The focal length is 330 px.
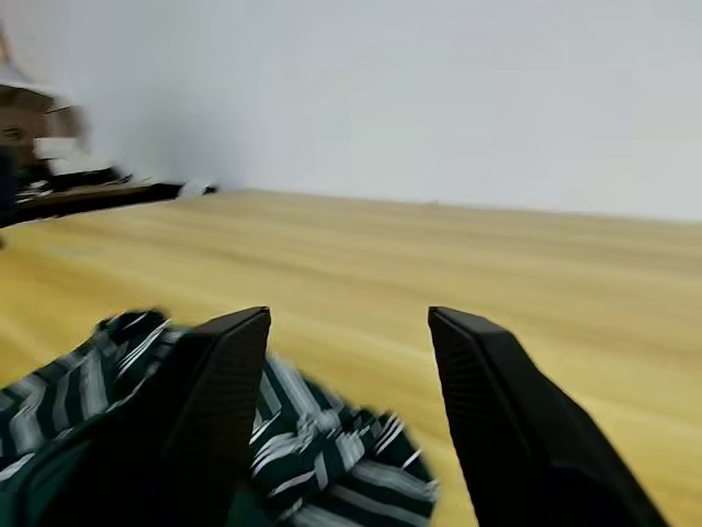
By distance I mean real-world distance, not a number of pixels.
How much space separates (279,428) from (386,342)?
0.12 meters

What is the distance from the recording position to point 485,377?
66mm

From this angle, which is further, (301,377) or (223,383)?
(301,377)

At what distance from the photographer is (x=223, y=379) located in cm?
7.2

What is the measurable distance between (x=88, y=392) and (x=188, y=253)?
0.31m

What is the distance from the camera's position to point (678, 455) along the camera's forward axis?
0.17 m

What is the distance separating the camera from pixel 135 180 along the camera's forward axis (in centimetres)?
117.9

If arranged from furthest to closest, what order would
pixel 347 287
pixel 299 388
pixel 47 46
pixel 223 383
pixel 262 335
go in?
pixel 47 46
pixel 347 287
pixel 299 388
pixel 262 335
pixel 223 383

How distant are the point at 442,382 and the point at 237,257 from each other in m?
0.42

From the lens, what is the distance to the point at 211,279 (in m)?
0.40

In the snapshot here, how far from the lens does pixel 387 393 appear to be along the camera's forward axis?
0.22 meters

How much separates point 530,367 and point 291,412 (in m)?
0.15

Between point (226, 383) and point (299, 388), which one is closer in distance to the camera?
point (226, 383)

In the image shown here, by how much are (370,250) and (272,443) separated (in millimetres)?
329

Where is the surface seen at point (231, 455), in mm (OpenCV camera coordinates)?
(-27, 39, 76)

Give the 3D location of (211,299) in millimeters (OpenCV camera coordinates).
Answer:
(-149, 17, 355)

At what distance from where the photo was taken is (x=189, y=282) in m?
0.40

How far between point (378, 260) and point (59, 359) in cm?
32.3

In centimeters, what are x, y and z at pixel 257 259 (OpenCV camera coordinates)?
(-12.7, -3.2, 45.3)

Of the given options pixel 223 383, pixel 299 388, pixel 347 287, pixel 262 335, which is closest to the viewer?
pixel 223 383

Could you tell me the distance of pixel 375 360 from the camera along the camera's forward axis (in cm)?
25.0

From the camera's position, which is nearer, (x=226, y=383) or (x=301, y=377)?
(x=226, y=383)

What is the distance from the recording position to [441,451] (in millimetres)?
181
